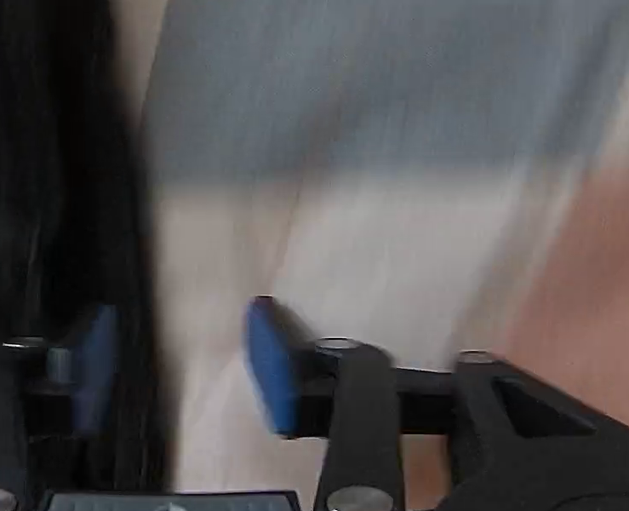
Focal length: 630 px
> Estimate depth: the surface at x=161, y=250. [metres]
The depth is 0.160 m.
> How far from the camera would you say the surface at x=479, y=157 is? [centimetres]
It's 12.2 cm away.
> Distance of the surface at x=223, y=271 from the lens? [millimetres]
I'd estimate 157 mm.
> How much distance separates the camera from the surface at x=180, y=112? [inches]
I'd estimate 6.0 in.
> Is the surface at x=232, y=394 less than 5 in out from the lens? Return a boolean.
False
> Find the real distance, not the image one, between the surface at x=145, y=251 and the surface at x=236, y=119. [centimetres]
I'd say 4.2 cm.
